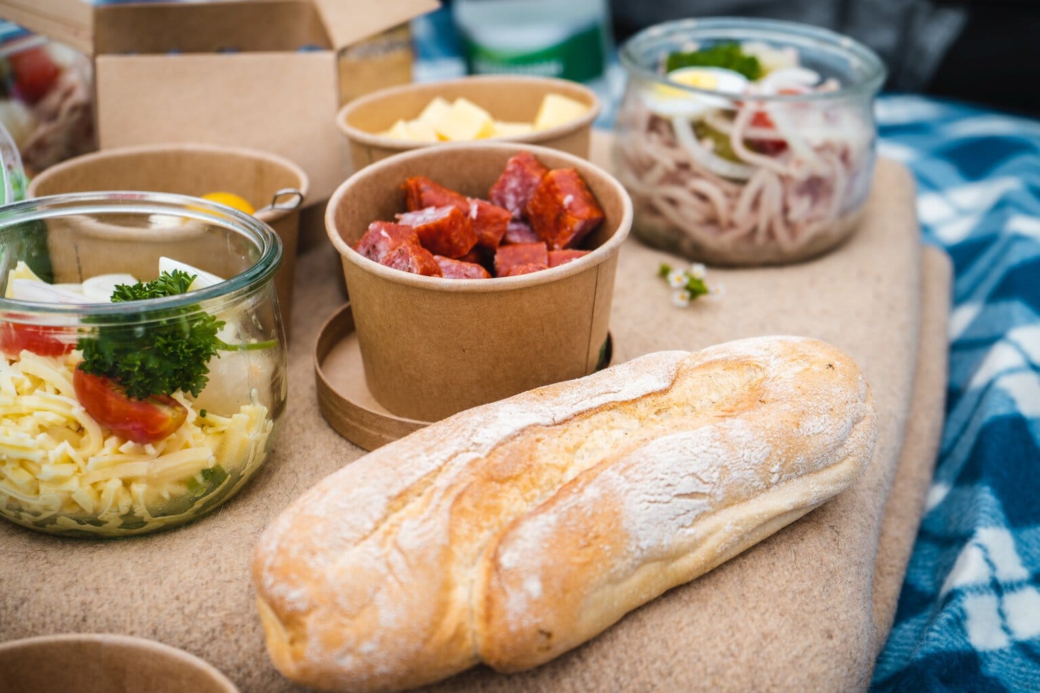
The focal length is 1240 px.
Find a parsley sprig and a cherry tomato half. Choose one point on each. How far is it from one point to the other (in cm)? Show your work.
Parsley sprig: pixel (158, 342), depth: about 38.8 cm
Cherry tomato half: pixel (128, 409), depth: about 38.6 cm
Gap across the image: about 2.3 cm
Depth gap = 38.8 - 38.6 = 0.2 cm
Total distance = sqrt(gap across the image^2 + depth gap^2) = sqrt(2.3^2 + 0.2^2) = 2.3 cm
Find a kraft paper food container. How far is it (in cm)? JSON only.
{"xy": [473, 315], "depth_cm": 42.5}
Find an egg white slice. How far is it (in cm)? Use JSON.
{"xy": [690, 100], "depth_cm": 56.1}
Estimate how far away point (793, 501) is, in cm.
41.0
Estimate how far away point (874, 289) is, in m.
0.575
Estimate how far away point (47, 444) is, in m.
0.388
